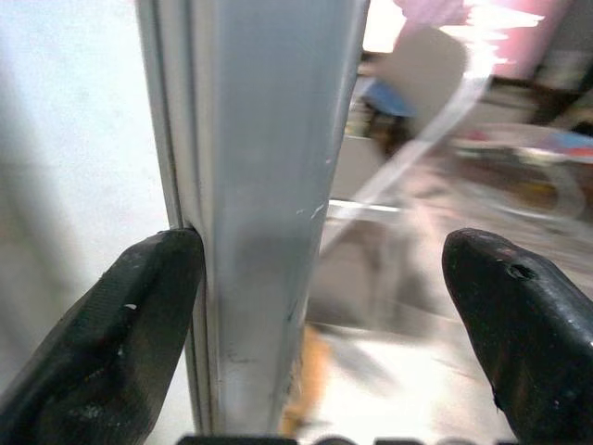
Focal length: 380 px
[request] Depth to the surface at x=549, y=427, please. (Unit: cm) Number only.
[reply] 6.4
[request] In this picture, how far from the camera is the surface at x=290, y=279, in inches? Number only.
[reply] 4.3
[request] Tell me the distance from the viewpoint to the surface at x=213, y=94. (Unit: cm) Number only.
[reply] 7.3
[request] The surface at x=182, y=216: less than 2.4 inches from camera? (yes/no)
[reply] No.
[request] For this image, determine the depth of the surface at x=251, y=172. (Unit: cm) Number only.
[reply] 8.5
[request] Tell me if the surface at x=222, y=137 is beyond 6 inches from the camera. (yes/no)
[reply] No.
